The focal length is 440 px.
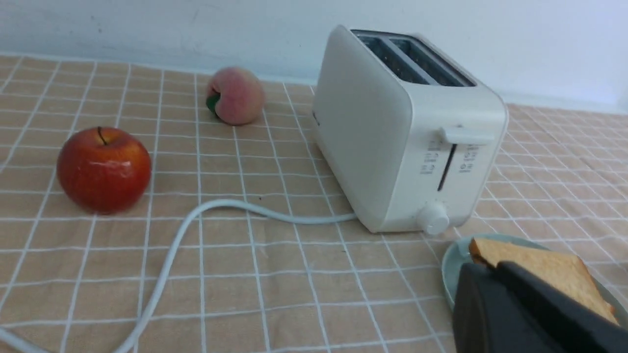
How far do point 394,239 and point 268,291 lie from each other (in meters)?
0.166

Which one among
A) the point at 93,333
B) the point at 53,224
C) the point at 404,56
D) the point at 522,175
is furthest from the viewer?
the point at 522,175

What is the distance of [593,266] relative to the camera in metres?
0.514

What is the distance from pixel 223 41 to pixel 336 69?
0.301m

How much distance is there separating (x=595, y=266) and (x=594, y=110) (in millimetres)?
635

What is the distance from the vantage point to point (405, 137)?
392 mm

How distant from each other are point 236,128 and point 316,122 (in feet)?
0.365

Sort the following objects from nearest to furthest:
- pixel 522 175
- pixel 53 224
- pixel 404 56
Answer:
1. pixel 53 224
2. pixel 404 56
3. pixel 522 175

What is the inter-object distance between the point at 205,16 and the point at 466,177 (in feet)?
1.597

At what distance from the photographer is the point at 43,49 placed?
66.7 cm

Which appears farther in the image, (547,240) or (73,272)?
(547,240)

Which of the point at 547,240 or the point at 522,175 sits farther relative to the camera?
the point at 522,175

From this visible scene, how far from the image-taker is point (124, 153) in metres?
0.394

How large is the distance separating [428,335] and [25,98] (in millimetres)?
513

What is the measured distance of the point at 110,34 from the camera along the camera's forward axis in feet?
2.235

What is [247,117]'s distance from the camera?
590 millimetres

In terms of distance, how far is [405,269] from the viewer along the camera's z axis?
45.2 centimetres

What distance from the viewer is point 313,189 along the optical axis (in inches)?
20.64

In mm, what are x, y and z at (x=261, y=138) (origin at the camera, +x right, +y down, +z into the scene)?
(-75, -58, 590)

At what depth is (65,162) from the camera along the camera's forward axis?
0.383m

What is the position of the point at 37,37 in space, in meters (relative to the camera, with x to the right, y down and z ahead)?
(-0.412, -0.213, 0.655)

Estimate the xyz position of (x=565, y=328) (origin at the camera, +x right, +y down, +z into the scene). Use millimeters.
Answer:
(48, 28, 87)
